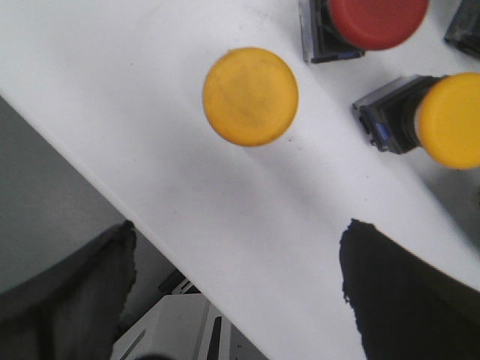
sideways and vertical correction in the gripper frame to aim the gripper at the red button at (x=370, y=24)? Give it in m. right: 0.050, up: 0.072
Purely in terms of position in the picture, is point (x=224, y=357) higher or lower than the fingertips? lower
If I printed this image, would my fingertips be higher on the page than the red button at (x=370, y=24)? no
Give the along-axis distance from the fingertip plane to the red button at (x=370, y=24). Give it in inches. 2.1
